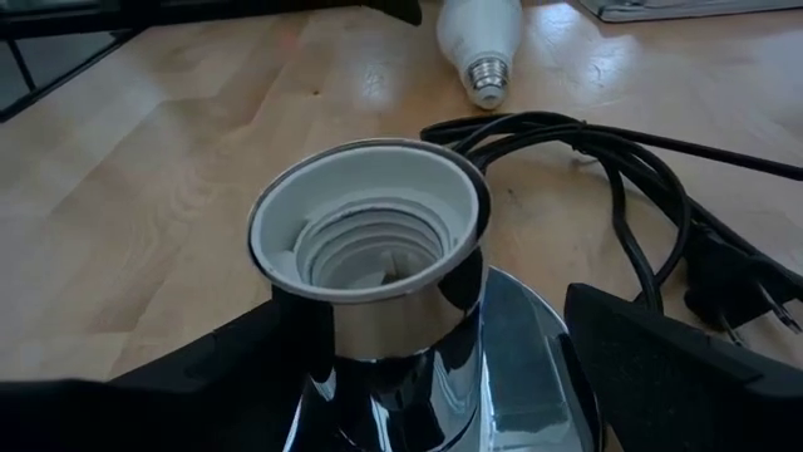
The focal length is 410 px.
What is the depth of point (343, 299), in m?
0.080
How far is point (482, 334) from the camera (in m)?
0.130
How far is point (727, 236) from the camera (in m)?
0.146
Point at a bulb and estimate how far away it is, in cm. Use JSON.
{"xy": [478, 23], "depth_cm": 25.3}
